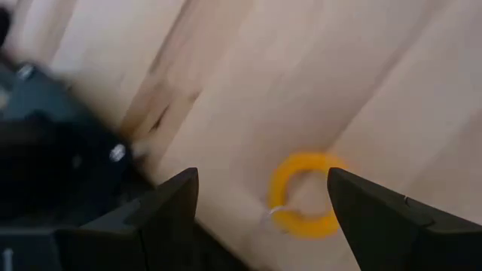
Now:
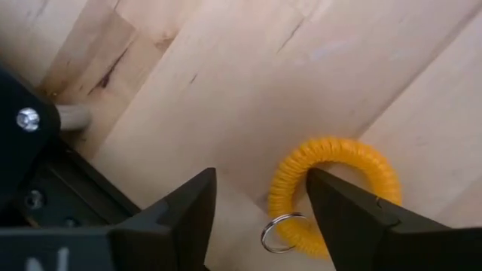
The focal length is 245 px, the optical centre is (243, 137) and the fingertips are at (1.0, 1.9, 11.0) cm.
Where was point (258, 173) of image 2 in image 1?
[261, 178]
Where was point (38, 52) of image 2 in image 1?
[117, 109]
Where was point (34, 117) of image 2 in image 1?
[117, 153]
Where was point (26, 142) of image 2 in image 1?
[111, 170]
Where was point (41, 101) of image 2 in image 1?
[120, 141]
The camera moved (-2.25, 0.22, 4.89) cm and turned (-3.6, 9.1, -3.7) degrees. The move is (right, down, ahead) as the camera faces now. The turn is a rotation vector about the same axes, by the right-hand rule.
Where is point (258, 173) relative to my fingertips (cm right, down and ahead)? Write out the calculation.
Same point in image 1: (261, 178)
Lens distortion: small
With the camera's turn undone = (261, 178) rotated by (3.6, -9.1, 3.7) degrees = (220, 162)
Parallax in x = 220 - 258 = -38 px
Pixels from centre = 220 - 243 = -23 px
Depth = (focal length * move right - pixels from centre * move ahead) / parallax = (245 * (-2.25) - (-23) * 4.89) / (-38) = (-551.25 - (-112.47)) / (-38) = -438.78 / (-38) = 11.5 cm
Right of the camera = (x - centre x) * depth / focal length = (258 - 243) * 11.5 / 245 = 0.7 cm
Down from the camera = (y - centre y) * depth / focal length = (173 - 137) * 11.5 / 245 = 1.7 cm
From the fingertips = (right, down, depth) - fingertips = (0.7, 1.7, 11.5) - (1.0, 1.9, 11.0) = (-0.3, -0.2, 0.5) cm
Between the fingers? maybe
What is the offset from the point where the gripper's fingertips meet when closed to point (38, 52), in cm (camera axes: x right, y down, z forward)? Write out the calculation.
Same point in image 1: (117, 109)
Lens distortion: small
With the camera's turn undone = (117, 109) rotated by (3.6, -9.1, 3.7) degrees = (64, 79)
Parallax in y = 79 - 52 = 27 px
Pixels from centre = 79 - 137 = -58 px
Depth = (focal length * move down - pixels from centre * move ahead) / parallax = (245 * 0.22 - (-58) * 4.89) / 27 = (53.9 - (-283.62)) / 27 = 337.52 / 27 = 12.5 cm
Right of the camera ~ -10.6 cm
Down from the camera ~ -4.4 cm
From the fingertips = (right, down, depth) - fingertips = (-10.6, -4.4, 12.5) - (1.0, 1.9, 11.0) = (-11.6, -6.3, 1.5) cm
Between the fingers? no
